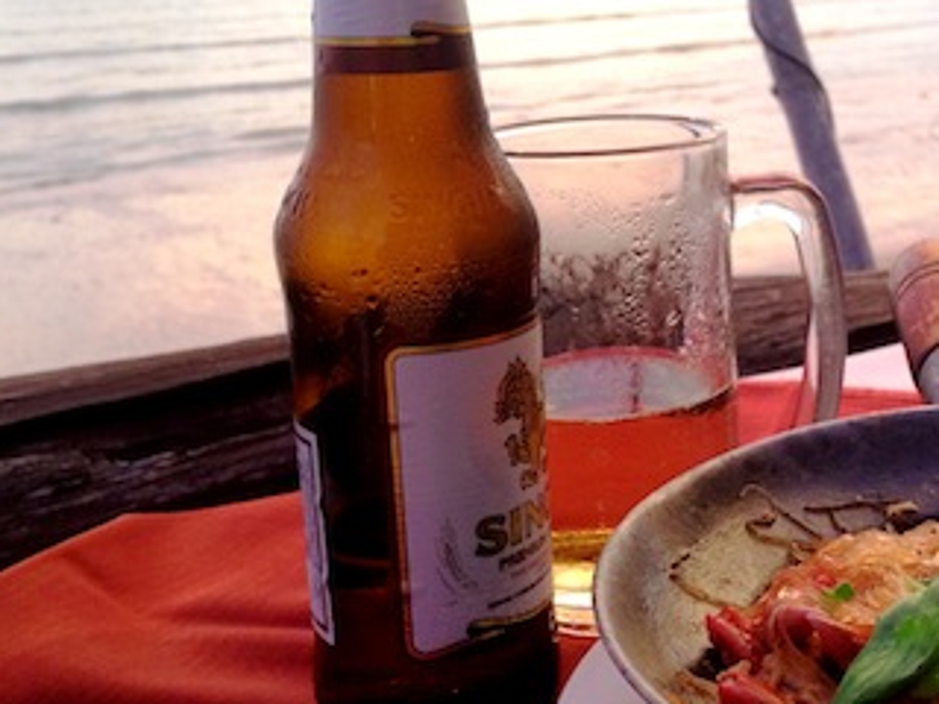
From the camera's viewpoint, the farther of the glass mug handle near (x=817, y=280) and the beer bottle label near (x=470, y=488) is the glass mug handle.
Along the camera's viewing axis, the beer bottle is 538 mm out.
